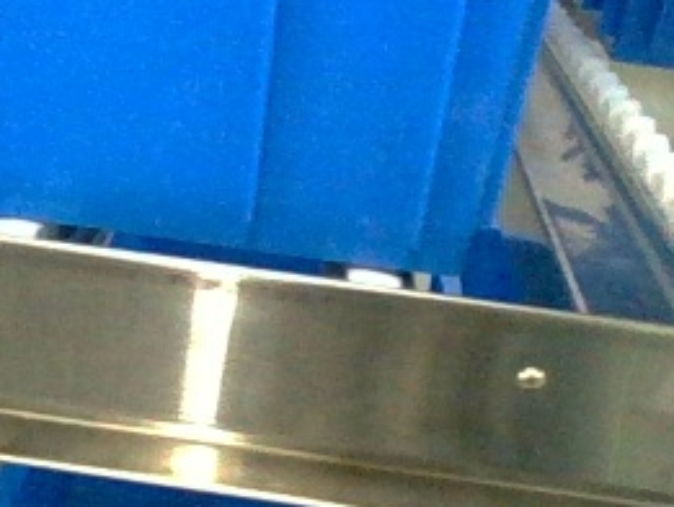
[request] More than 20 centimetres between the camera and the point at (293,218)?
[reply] Yep.
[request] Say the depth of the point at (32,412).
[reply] 37.3 centimetres.
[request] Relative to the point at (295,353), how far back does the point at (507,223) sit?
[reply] 7.0 centimetres.
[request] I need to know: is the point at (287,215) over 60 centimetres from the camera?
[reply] Nope.
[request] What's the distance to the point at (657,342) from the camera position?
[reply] 35.8 centimetres.
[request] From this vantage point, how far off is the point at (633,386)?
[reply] 36.5 centimetres.
